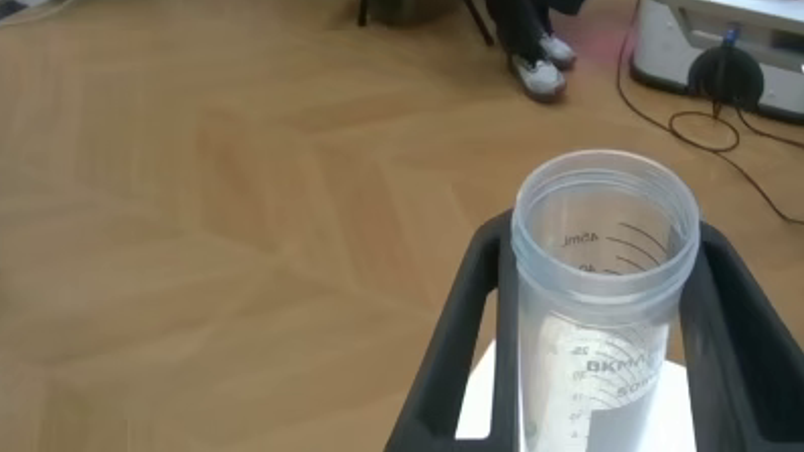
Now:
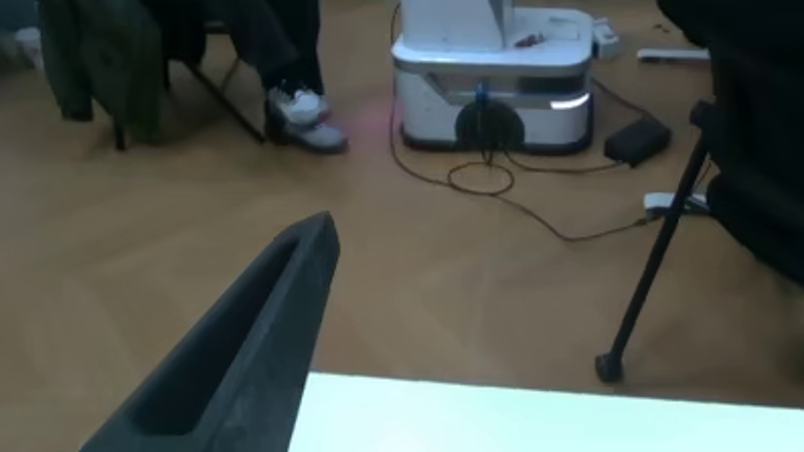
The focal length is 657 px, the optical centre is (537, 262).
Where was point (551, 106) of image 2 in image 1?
[802, 69]
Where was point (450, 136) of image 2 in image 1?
[681, 79]
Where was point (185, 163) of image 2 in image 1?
[416, 50]
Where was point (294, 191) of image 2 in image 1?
[513, 101]
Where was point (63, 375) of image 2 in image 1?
[284, 230]
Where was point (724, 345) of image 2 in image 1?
out of view
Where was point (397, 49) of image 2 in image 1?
out of view
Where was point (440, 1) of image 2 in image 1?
out of view
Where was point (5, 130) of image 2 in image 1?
out of view
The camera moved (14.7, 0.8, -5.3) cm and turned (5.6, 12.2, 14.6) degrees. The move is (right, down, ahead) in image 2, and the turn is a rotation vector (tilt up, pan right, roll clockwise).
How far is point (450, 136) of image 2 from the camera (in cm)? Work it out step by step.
Match in image 1: (681, 79)
Lens distortion: small
Without the rotation = (681, 79) rotated by (-5.6, -12.2, -14.6) degrees = (498, 137)
Parallax in x = 498 - 450 = 48 px
Pixels from centre = 498 - 537 = -39 px
Depth = (focal length × move right - pixels from centre × move ahead) / parallax = (657 × 14.7 - (-39) × (-5.3)) / 48 = (9657.9 - 206.7) / 48 = 9451.2 / 48 = 196.9 cm
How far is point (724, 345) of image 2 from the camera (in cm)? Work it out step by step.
Match in image 1: out of view, so can't triangulate
Depth ≈ 139.7 cm
